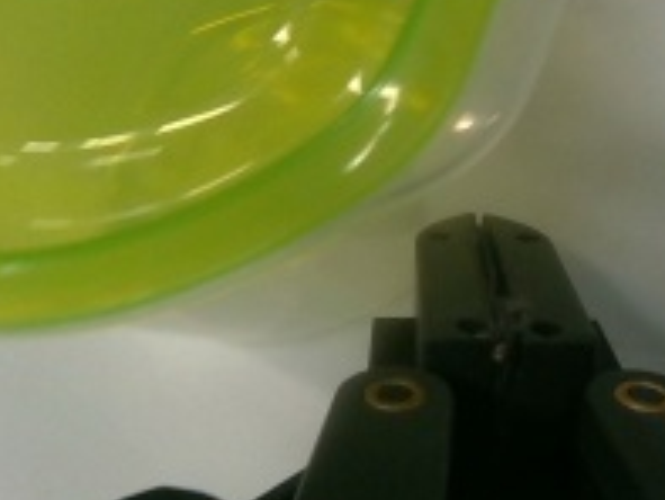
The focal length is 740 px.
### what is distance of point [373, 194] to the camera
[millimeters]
Close to 112 millimeters.

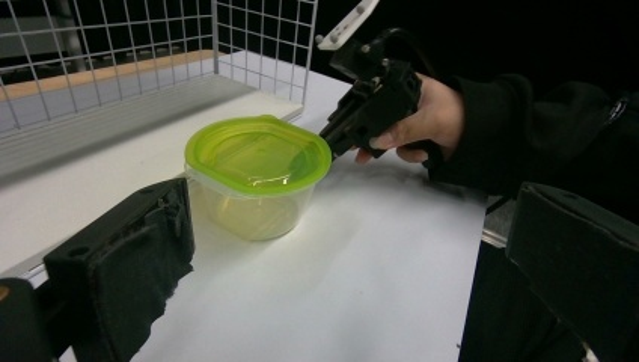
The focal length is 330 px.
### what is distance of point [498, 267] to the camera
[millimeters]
Close to 336 millimeters.

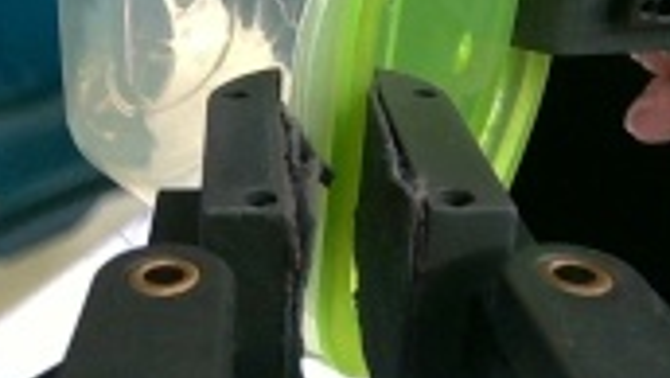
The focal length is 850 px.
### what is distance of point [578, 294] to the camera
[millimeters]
Close to 72 millimeters.

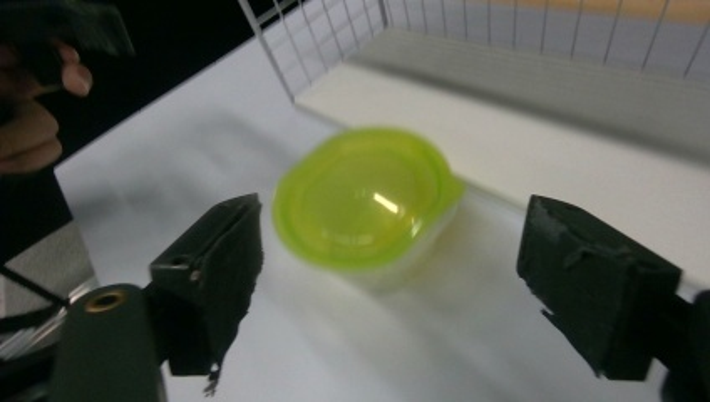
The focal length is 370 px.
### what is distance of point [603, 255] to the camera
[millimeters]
Close to 68 millimeters.

